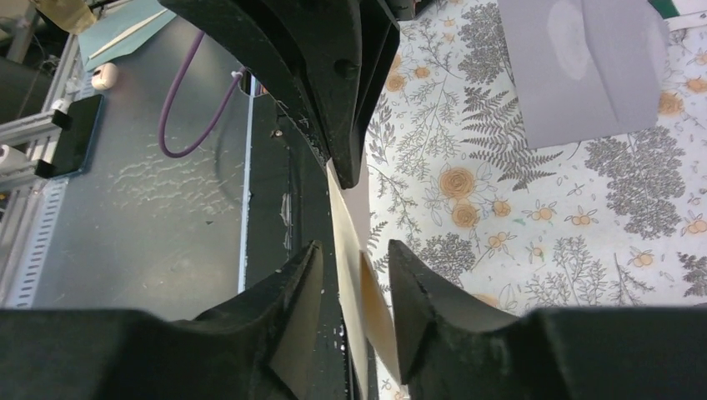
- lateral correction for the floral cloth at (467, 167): right
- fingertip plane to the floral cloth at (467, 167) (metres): 0.22
